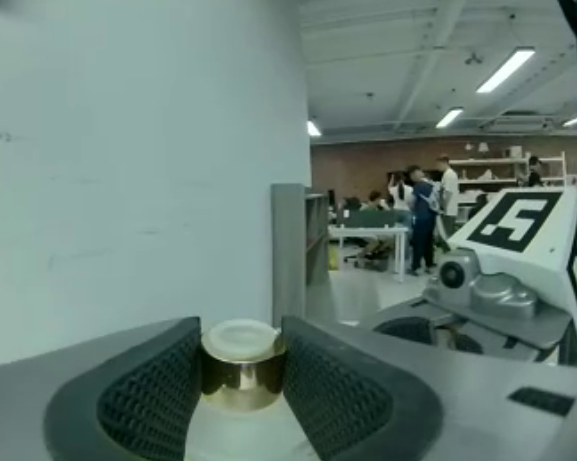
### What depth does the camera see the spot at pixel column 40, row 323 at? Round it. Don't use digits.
twenty-four centimetres

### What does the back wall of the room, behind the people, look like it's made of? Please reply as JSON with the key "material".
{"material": "brick"}

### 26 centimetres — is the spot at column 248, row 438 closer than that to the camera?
no

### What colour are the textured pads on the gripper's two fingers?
Black or dark grey

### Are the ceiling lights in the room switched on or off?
The ceiling lights are switched on.

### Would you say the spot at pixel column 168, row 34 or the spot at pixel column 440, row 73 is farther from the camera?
the spot at pixel column 440, row 73

